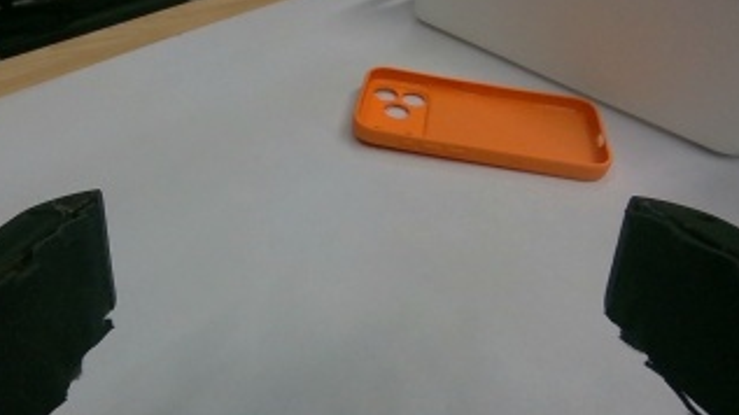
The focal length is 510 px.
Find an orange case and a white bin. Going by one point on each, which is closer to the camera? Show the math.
Orange case: at (474, 122), depth ~ 32.8 cm
White bin: at (644, 5), depth ~ 29.3 cm
Comparison: 29.3 < 32.8
Closer: white bin
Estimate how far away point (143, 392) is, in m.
0.200
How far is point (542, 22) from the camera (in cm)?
34.8
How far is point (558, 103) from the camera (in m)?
0.338
